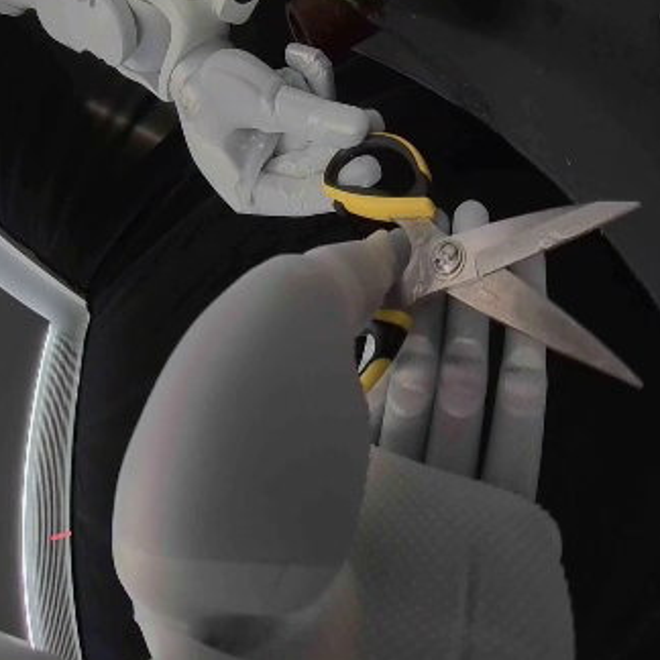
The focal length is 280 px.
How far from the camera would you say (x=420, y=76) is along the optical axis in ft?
0.93

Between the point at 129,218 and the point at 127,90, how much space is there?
0.52 m

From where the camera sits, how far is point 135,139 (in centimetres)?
85.4

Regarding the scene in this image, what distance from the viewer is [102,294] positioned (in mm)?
1317

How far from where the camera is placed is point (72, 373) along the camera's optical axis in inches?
44.76

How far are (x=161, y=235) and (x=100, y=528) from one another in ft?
3.50

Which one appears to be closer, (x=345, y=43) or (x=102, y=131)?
(x=345, y=43)

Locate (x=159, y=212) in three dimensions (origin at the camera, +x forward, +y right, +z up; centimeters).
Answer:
(108.8, -79.1, 43.2)

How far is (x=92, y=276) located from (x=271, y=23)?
4.759 ft

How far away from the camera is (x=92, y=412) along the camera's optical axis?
3.255 ft

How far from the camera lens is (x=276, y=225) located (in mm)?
800

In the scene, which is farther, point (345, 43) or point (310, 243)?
point (310, 243)

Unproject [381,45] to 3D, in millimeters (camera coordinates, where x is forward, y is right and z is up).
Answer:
(319, 81, 335)

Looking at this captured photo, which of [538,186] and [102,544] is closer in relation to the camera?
[538,186]

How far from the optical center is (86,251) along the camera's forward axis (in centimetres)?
112.6

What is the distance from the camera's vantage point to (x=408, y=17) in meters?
0.24

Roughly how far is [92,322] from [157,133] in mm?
1038
